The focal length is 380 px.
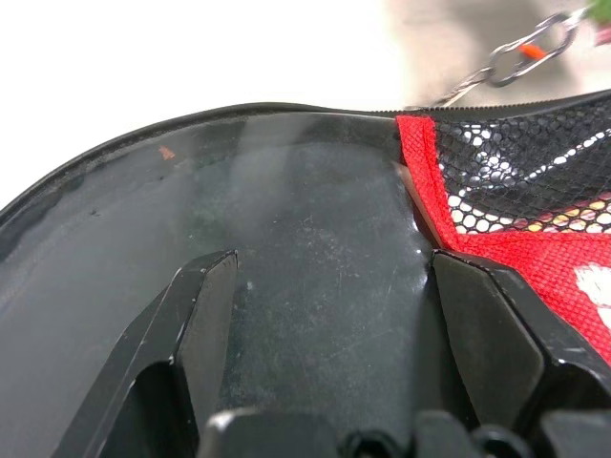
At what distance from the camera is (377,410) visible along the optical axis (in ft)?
0.30

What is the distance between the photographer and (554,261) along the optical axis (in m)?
0.10

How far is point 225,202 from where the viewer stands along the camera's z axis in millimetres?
122

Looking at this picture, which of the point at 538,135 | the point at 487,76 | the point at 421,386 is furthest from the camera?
the point at 487,76

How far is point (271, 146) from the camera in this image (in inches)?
5.08

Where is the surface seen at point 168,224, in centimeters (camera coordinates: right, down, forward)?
(-4.3, -0.2, 11.8)

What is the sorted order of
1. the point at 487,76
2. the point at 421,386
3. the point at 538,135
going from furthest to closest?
the point at 487,76
the point at 538,135
the point at 421,386

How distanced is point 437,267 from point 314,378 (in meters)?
0.05

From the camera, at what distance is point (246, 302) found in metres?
0.10

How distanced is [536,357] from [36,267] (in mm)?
129

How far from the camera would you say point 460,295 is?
0.299ft

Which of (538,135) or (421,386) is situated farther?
(538,135)

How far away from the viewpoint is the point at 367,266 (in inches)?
4.33

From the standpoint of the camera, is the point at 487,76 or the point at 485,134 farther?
the point at 487,76

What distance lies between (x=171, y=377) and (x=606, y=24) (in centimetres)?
24.1

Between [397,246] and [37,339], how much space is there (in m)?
0.10

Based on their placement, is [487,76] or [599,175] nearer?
[599,175]

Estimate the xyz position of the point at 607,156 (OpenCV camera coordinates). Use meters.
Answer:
(0.097, -0.024, 0.119)

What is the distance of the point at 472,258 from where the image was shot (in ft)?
0.30

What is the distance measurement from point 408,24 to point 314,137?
0.12 metres

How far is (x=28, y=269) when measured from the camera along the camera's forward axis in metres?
0.11

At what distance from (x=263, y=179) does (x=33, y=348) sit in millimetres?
81

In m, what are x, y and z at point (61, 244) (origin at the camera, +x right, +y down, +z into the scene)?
(-0.075, 0.004, 0.114)
